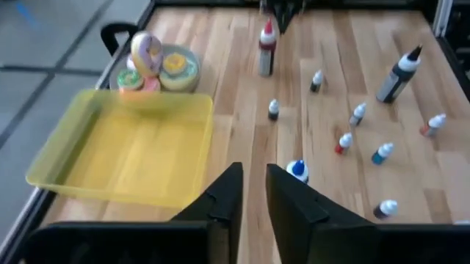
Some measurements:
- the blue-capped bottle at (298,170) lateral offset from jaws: 6.3 centimetres right.
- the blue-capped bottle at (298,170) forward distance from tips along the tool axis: 15.8 centimetres.
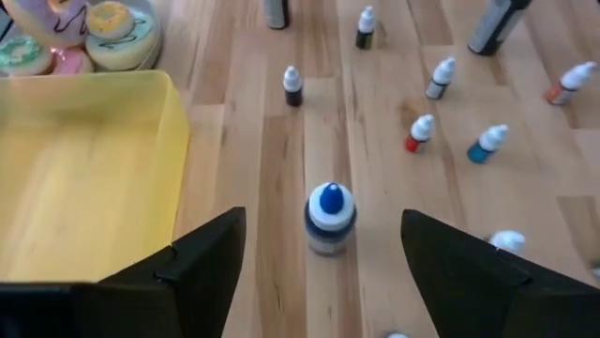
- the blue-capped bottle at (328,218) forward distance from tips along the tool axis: 6.0 centimetres.
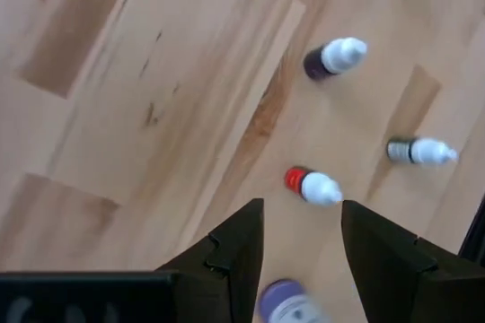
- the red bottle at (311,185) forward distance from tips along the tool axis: 4.9 centimetres.
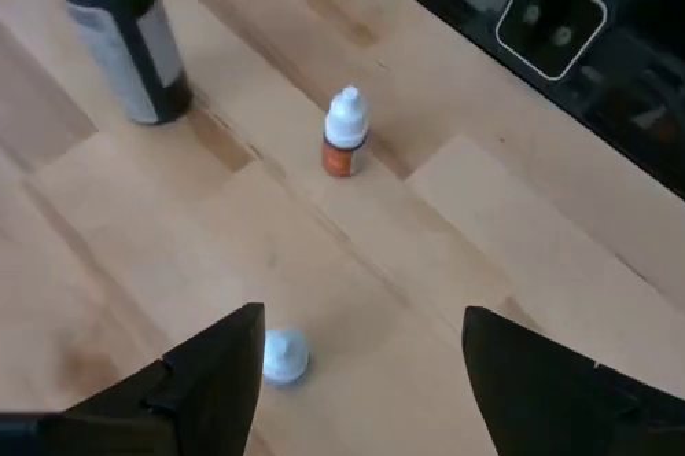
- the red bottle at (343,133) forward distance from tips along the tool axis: 8.8 centimetres.
